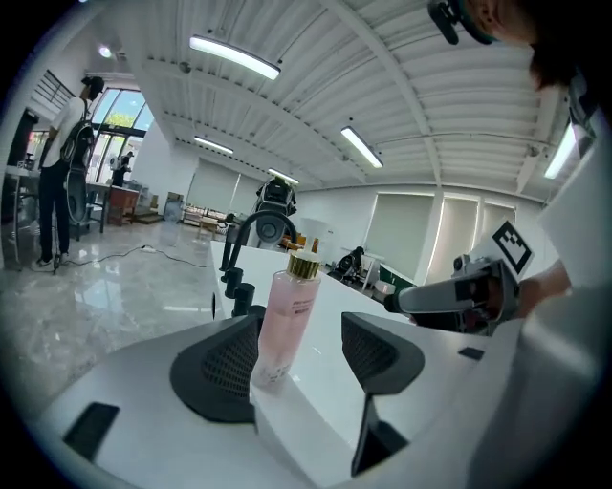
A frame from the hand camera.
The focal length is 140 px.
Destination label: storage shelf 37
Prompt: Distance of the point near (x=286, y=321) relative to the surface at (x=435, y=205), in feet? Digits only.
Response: 12.1

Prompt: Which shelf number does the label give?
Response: The label gives shelf number 37.

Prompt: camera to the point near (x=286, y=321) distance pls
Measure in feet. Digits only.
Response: 0.5

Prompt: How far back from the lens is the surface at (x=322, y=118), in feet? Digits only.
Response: 6.6

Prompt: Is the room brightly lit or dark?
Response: Brightly lit.

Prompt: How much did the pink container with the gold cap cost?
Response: Can't tell from the photo.

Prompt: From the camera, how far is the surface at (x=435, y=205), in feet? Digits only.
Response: 7.8

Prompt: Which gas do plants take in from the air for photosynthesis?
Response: Carbon dioxide.

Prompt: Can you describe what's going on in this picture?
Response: A wide-angle view from a gripper shows a pink bottle with a gold cap between its dark jaws on a white surface, in a bright, spacious room with people and equipment around.

